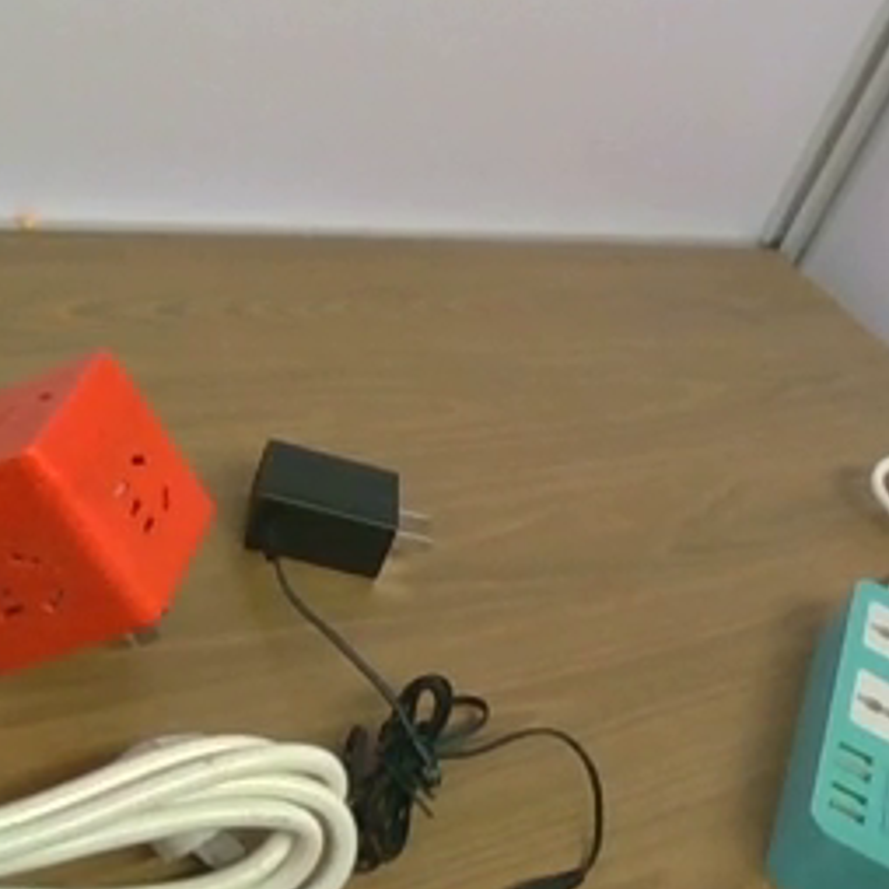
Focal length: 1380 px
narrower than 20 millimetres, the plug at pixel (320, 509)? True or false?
false
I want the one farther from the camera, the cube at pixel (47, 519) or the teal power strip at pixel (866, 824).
teal power strip
